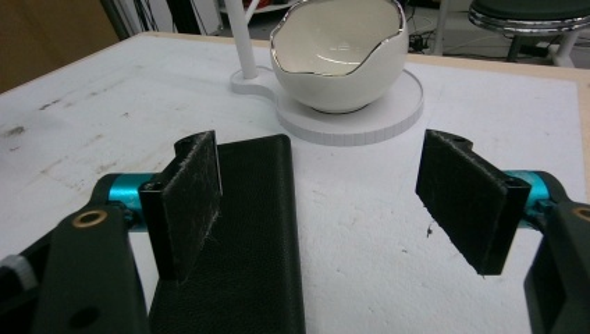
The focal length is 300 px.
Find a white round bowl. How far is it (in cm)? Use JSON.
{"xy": [338, 38], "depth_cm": 34.2}
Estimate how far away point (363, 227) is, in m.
0.226
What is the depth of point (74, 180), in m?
0.315
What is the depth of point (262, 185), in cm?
24.4
